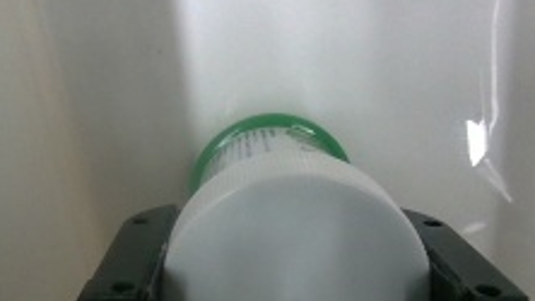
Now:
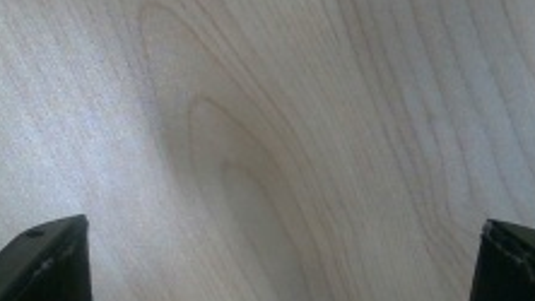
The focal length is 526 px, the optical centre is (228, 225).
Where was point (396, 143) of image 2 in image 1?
out of view
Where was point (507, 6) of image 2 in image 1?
out of view
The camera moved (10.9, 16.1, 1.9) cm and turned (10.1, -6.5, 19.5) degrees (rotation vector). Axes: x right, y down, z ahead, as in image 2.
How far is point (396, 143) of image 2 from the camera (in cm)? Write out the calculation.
Match in image 1: out of view, so can't triangulate
Estimated depth ≈ 15.9 cm
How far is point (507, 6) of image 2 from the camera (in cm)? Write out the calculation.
Match in image 1: out of view, so can't triangulate
Estimated depth ≈ 14.9 cm
